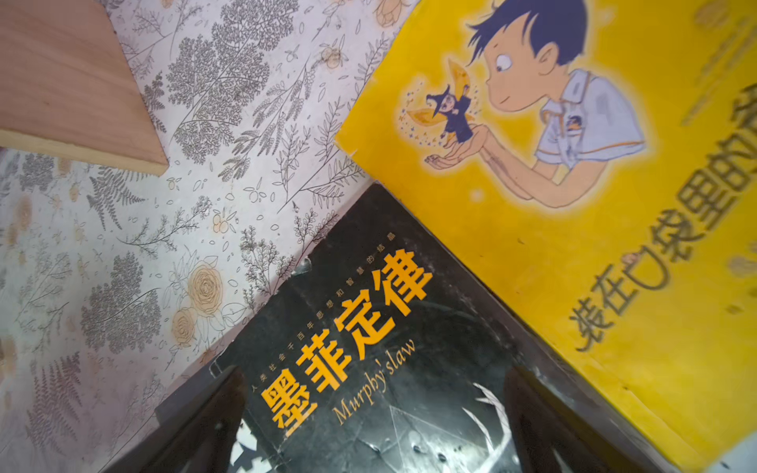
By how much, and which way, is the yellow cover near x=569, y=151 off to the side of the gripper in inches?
right 3.5
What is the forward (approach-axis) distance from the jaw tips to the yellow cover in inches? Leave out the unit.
2.5
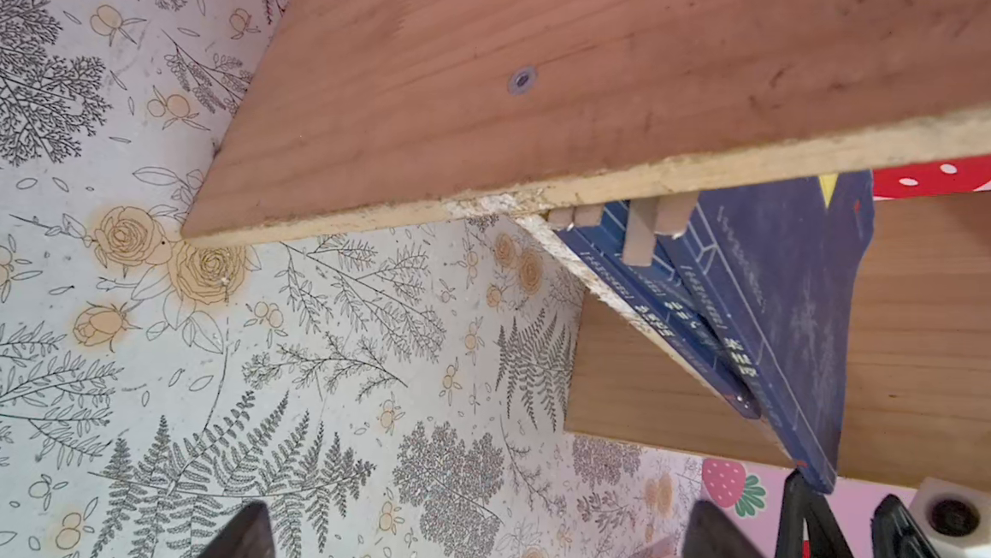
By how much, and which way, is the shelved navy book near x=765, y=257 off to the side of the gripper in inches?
right 4.1
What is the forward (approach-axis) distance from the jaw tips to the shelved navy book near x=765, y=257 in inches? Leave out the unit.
4.6
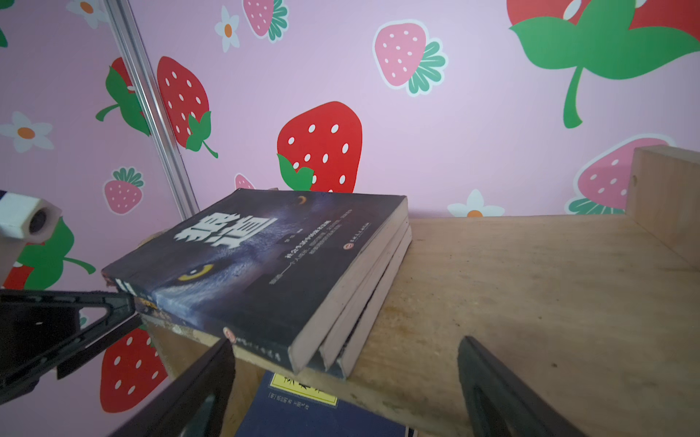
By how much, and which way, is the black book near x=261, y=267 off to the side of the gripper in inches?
left 2.0
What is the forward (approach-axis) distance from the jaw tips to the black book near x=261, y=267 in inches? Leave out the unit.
2.1
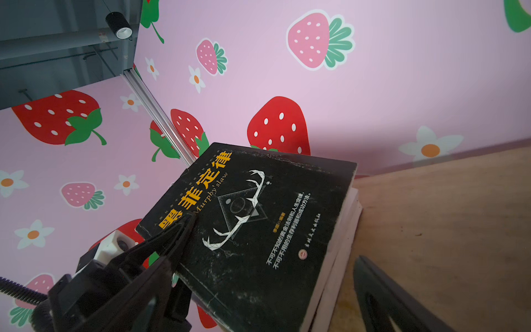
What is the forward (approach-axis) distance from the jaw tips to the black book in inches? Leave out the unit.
2.7
